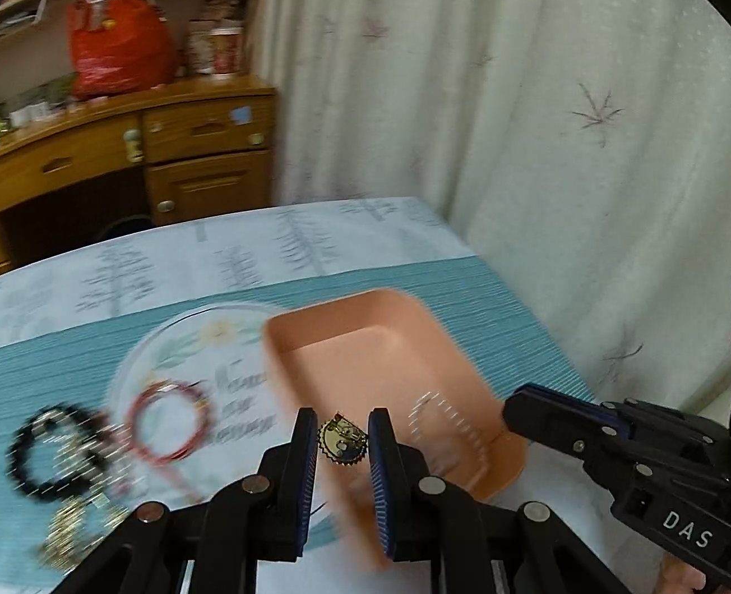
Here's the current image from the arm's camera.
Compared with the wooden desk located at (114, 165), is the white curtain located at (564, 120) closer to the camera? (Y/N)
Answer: Y
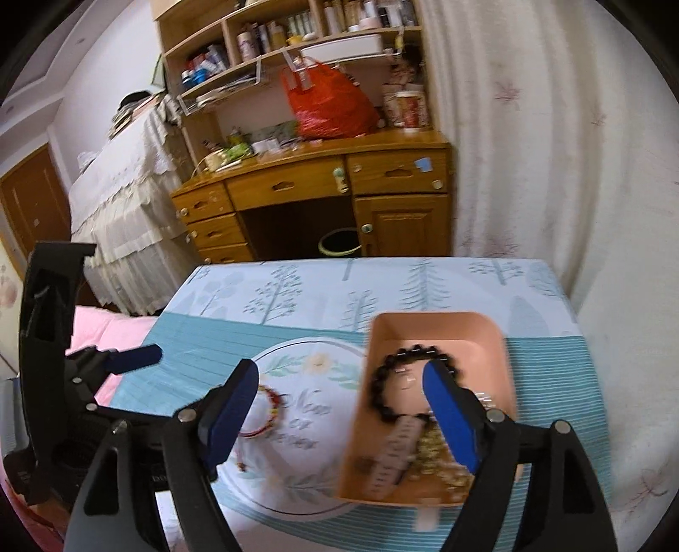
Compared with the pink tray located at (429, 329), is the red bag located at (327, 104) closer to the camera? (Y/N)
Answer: N
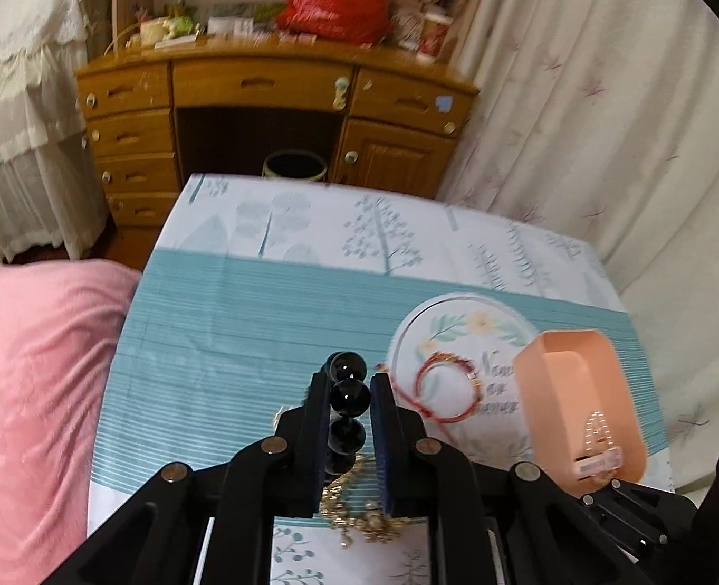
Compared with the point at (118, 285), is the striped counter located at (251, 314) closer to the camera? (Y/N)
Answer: Y
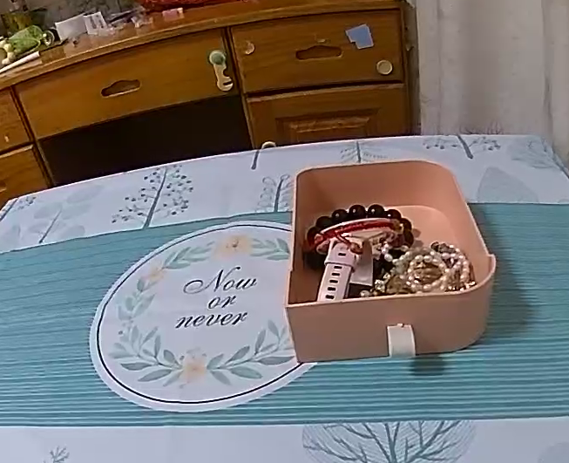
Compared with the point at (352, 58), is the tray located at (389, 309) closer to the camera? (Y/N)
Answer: Y
